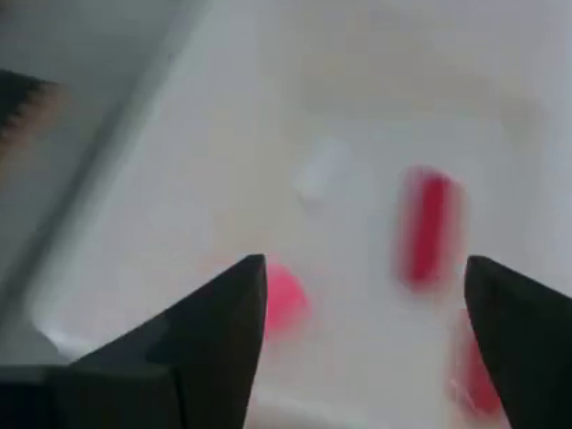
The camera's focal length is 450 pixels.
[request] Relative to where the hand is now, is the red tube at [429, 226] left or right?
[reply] Right
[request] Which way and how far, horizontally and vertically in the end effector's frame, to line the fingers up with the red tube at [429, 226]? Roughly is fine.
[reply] 0.09 m right and 0.13 m down
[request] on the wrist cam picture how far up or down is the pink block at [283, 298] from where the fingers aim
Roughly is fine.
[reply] 0.20 m down
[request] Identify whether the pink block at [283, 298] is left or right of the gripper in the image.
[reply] Left
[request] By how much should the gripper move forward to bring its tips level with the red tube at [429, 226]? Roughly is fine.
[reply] 0.33 m
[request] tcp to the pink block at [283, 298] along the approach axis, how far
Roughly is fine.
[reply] 0.30 m
